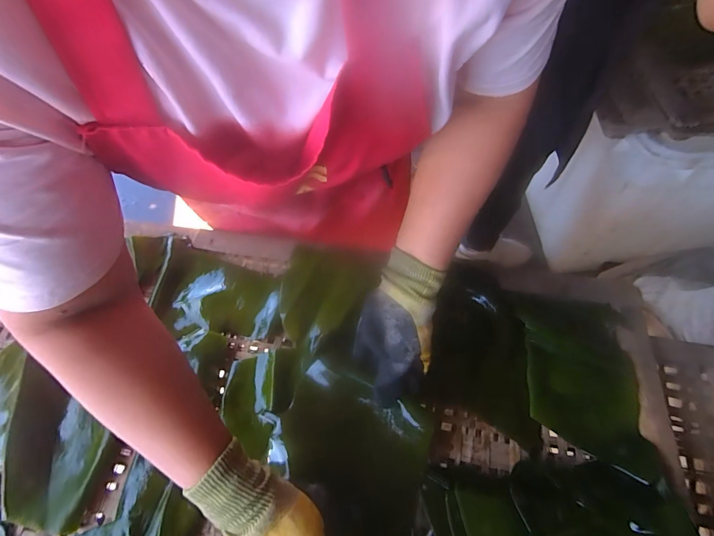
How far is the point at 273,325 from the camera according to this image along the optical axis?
52.8 centimetres

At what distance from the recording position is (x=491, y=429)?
0.47 metres

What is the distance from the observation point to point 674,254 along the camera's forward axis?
3.385ft

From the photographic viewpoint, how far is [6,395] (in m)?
0.47

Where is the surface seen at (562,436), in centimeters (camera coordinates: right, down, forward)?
(24.1, 19.6, 45.4)

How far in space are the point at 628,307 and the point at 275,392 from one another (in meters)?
0.48

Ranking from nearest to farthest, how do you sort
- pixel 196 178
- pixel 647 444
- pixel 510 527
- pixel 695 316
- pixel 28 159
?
1. pixel 28 159
2. pixel 196 178
3. pixel 510 527
4. pixel 647 444
5. pixel 695 316

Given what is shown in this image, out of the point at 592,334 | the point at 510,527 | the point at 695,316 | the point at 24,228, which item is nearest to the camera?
the point at 24,228

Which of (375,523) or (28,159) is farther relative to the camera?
(375,523)

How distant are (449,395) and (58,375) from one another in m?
0.41

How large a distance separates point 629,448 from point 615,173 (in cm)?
61.9

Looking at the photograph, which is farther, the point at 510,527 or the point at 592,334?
the point at 592,334

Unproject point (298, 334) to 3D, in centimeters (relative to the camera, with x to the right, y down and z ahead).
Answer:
(-7.7, 8.7, 51.6)

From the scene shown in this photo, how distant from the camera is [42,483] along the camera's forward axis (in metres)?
0.45

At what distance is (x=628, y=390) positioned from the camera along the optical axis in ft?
1.50

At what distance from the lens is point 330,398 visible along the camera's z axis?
0.47m

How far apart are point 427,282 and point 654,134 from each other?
1.898ft

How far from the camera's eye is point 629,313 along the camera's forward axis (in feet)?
1.67

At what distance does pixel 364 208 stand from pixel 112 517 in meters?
0.52

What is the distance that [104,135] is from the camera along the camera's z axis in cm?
21.4

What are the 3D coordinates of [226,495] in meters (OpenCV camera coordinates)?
(-0.105, 0.183, 0.322)

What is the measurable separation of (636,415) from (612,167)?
0.58 meters

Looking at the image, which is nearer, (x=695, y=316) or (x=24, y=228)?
(x=24, y=228)
